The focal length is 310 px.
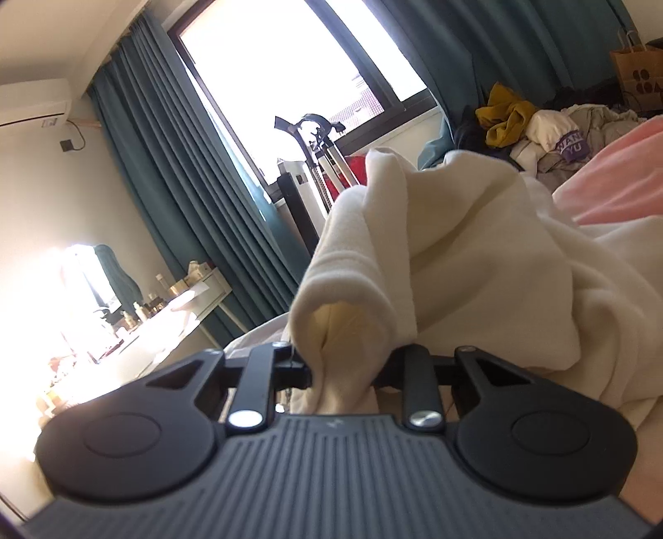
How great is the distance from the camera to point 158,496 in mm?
33

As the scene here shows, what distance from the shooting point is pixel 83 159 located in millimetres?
1664

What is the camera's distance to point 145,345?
3.803 ft

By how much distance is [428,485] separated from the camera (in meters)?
0.040

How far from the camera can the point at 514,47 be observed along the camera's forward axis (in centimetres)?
99.3

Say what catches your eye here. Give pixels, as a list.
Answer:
- cream jacket [476, 256]

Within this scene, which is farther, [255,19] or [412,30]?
[255,19]

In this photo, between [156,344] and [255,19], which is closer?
[156,344]

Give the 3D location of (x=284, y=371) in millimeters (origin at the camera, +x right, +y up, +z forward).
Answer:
(-16, -32, 90)

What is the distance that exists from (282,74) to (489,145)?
1.301 m

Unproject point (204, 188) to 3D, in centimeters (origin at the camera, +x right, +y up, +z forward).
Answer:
(-79.6, 46.1, 170.1)

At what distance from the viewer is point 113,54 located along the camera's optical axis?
1573 mm

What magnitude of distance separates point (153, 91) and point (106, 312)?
154.6 cm

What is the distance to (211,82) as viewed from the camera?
5.456 ft

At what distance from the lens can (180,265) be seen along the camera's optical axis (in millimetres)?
1909

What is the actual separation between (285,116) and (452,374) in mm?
1856

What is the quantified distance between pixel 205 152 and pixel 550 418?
1.924m
